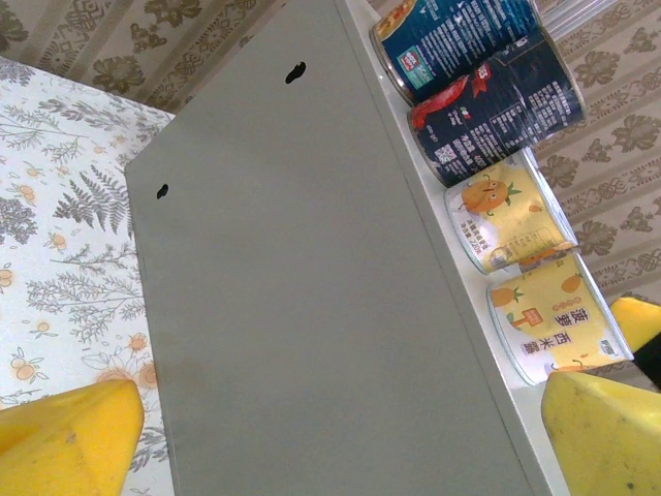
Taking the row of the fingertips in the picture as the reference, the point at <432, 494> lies below it.
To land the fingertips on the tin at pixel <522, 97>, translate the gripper 124 mm right, 46 mm up and 217 mm forward.
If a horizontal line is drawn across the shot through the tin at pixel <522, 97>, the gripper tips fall below it.
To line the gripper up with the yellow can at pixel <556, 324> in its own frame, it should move 138 mm right and 82 mm down.
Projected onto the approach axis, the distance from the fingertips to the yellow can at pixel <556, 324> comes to 137 mm.
